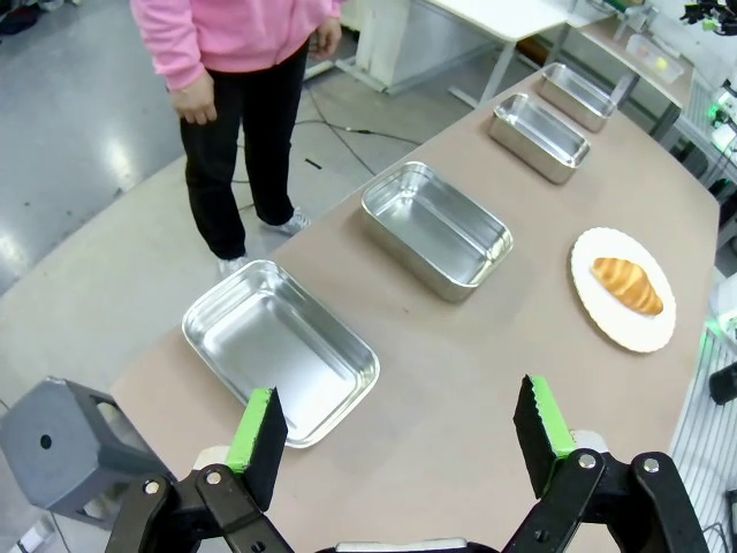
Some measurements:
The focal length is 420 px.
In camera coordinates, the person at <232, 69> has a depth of 30.1 in.
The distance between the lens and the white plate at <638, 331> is 21.3 in.
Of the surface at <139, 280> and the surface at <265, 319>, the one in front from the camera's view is the surface at <265, 319>.
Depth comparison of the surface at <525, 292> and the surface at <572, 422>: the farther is the surface at <525, 292>.
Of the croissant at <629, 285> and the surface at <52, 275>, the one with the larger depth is the surface at <52, 275>.
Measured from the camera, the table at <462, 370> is 18.9 in away.
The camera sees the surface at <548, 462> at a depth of 3.9 in.
